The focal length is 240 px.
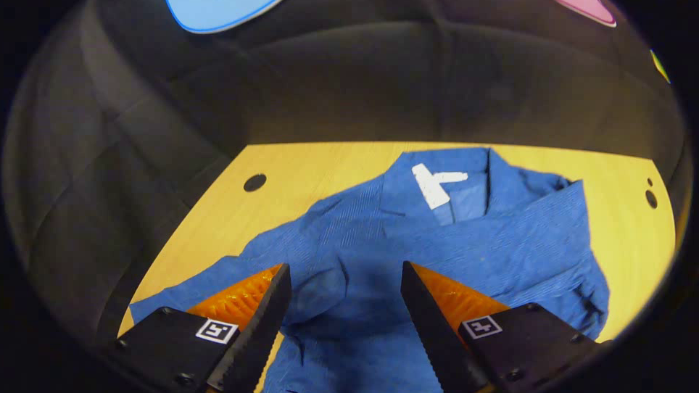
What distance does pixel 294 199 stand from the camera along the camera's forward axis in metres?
0.394

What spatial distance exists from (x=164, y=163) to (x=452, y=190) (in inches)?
28.31

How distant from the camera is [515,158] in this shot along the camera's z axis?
338 mm

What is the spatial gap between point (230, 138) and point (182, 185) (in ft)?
0.843

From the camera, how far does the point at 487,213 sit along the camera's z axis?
0.907ft

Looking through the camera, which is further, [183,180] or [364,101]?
[183,180]

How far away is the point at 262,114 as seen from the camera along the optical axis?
447 mm

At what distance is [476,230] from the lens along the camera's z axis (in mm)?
265

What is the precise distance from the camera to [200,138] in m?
0.566

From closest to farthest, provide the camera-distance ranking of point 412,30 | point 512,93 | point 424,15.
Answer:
point 424,15 → point 412,30 → point 512,93

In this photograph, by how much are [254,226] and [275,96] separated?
0.281m

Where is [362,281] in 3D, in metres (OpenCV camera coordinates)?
(0.016, 0.114, 0.256)

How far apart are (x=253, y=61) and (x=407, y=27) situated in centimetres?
27.3

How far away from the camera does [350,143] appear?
470mm

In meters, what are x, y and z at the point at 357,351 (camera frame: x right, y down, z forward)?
(0.011, 0.192, 0.198)

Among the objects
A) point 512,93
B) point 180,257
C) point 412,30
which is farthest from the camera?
point 180,257

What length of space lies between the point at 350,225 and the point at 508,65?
1.197 feet

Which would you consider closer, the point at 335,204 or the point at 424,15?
the point at 424,15

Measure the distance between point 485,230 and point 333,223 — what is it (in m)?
0.211

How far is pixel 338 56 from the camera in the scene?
29.5 cm

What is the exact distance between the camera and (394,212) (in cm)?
32.2

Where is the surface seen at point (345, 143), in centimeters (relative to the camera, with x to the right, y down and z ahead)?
(-0.8, -12.4, 47.3)

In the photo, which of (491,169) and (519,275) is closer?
(519,275)
